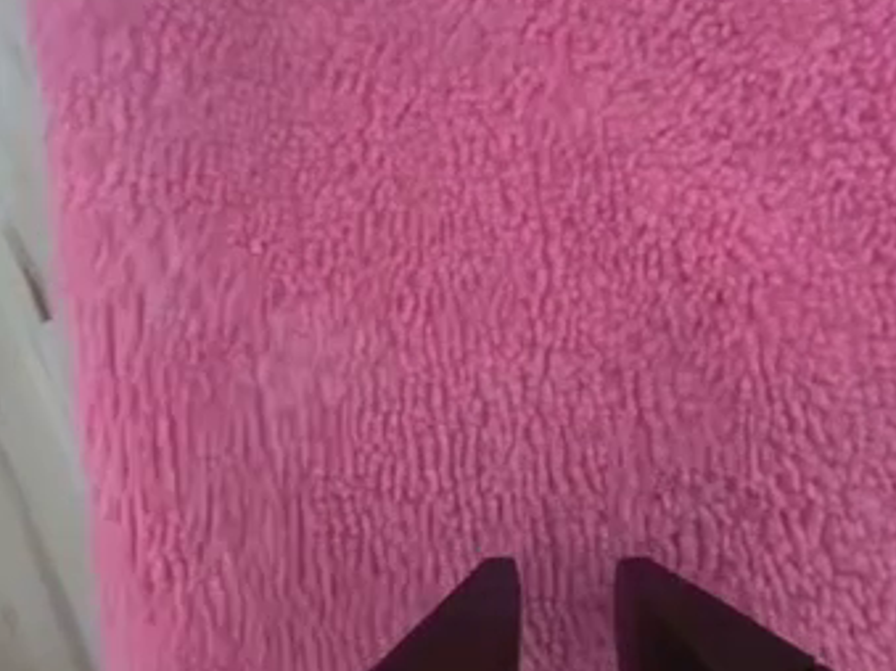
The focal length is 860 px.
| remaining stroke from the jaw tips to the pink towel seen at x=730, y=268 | 2 cm. |
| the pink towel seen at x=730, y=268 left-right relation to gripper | Right. |
